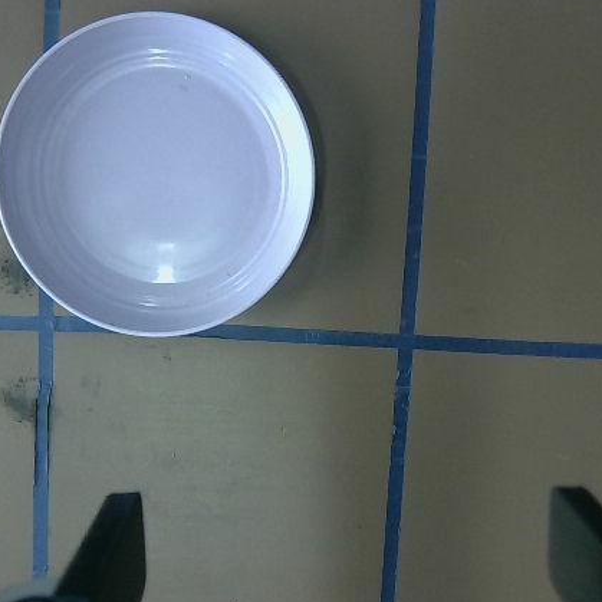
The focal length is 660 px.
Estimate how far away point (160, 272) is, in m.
0.436
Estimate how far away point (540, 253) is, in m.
0.436
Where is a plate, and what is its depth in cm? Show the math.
Location: (153, 174)
Opposite edges: (153, 12), (153, 335)
Apparent size = 335 - 12 = 323 px
True size ≈ 19.9 cm
Distance from the camera = focal length · true size / apparent size = 660 · 19.9 / 323 = 40.7 cm
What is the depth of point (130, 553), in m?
0.133
